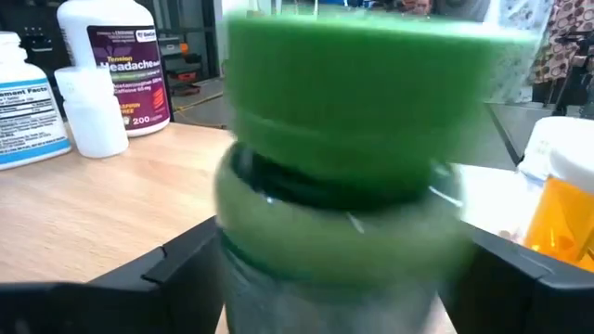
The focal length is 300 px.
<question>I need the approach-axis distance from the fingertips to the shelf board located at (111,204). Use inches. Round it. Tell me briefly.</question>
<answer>Roughly 2 in.</answer>
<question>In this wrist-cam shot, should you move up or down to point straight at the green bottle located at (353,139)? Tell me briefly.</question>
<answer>Move the hand up.</answer>
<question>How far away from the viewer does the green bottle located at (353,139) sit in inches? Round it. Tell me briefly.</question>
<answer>About 2 in.</answer>
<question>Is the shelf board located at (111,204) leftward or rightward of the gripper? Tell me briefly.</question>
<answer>From what I can see, left.</answer>
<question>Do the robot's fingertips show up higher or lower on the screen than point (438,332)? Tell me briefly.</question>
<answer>In the image, the robot's fingertips appear higher than point (438,332).</answer>
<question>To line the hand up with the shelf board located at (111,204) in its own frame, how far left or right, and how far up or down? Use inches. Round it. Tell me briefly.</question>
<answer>Go 5 in to the left and 1 in down.</answer>
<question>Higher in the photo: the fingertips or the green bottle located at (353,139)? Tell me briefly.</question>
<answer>In the photo, the green bottle located at (353,139) appears higher than the fingertips.</answer>
